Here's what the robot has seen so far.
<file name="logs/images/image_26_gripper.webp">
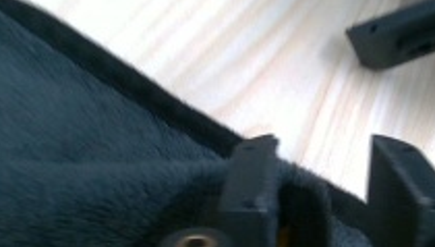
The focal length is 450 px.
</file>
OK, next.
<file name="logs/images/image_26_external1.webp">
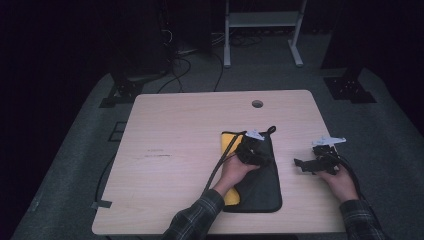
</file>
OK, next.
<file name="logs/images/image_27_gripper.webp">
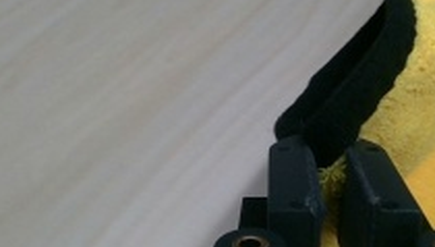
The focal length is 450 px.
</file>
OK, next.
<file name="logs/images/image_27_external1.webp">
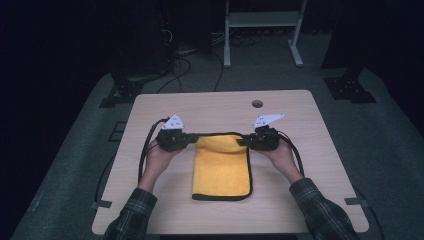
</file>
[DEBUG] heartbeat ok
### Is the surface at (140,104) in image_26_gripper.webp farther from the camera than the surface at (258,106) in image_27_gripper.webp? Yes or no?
no

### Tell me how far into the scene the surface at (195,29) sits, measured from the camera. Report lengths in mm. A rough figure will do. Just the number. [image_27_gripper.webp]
308

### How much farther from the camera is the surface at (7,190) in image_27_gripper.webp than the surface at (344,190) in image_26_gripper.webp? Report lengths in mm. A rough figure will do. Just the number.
101

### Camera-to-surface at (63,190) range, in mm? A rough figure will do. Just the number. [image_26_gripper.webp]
130

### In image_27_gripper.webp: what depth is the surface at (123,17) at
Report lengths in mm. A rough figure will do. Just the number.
326

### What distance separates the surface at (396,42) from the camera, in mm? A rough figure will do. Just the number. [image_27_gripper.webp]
114

